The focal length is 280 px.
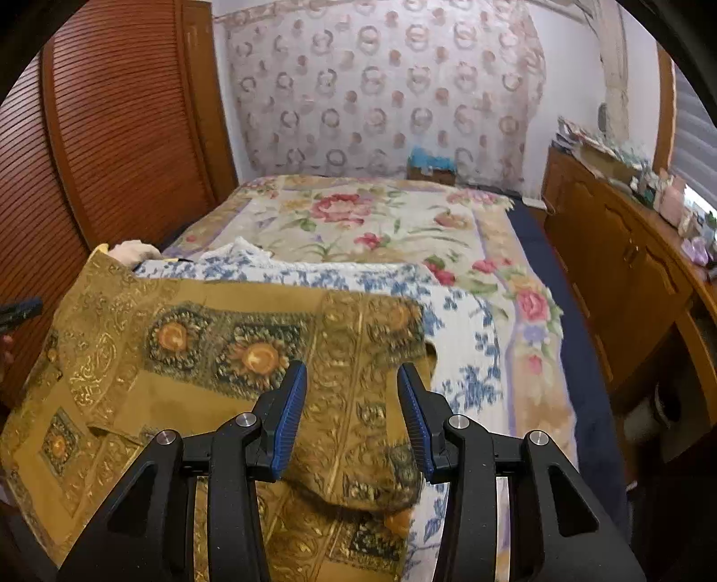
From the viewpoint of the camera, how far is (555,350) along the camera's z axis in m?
0.523

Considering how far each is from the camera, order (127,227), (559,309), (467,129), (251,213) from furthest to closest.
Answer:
(467,129), (251,213), (127,227), (559,309)

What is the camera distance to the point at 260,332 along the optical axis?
254 mm

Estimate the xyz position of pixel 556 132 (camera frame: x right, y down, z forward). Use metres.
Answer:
(1.479, -1.190, 1.303)

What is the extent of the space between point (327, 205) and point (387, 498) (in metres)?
1.133

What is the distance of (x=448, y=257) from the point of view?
2.631 feet

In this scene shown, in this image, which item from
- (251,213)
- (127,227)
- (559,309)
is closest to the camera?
(559,309)

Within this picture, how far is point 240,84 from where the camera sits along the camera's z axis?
1.557 m

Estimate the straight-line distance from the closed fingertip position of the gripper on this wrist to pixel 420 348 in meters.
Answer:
0.102

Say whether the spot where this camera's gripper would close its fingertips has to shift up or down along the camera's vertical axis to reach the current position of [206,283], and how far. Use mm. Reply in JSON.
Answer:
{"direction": "up", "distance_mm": 54}

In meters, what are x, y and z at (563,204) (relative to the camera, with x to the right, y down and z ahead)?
(1.381, -0.605, 1.327)

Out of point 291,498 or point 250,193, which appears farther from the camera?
point 250,193

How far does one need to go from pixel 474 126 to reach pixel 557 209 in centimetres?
80.4

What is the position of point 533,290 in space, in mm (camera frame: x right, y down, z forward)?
(525, -21, 674)

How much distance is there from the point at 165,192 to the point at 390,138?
1.493m

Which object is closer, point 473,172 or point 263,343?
point 263,343

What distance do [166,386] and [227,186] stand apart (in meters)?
1.562

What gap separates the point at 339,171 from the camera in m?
1.970

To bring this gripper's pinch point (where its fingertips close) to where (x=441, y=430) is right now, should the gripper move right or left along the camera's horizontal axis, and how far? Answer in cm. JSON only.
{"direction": "right", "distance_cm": 2.7}

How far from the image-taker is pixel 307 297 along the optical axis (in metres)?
0.265

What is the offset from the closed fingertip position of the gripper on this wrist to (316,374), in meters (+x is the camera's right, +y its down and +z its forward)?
(-0.030, 0.027, 0.094)

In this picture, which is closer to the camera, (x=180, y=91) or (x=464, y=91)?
(x=180, y=91)

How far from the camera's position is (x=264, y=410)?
8.3 cm

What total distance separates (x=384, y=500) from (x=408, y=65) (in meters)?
2.074

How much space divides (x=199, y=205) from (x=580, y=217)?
6.785 feet

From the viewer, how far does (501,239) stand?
881mm

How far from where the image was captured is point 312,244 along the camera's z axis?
89.6cm
